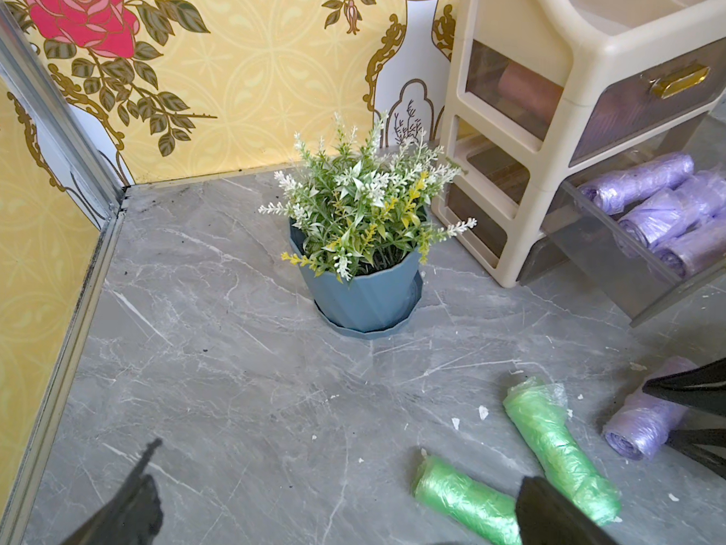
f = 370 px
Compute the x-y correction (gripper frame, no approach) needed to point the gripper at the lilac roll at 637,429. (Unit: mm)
right: 258 mm, then down: 152 mm

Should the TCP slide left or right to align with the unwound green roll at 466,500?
right

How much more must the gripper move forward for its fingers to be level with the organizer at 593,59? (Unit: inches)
approx. 8.7 in

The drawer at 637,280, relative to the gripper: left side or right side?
right

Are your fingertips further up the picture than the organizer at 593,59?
no

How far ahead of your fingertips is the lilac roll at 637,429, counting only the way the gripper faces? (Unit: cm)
approx. 16.3 cm

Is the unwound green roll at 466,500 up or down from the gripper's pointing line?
down

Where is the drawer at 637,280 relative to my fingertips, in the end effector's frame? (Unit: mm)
right: 244 mm, then down: 39 mm, then forward: 201 mm

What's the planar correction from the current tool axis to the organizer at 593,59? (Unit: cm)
right: 17.6 cm, then up: 10.5 cm

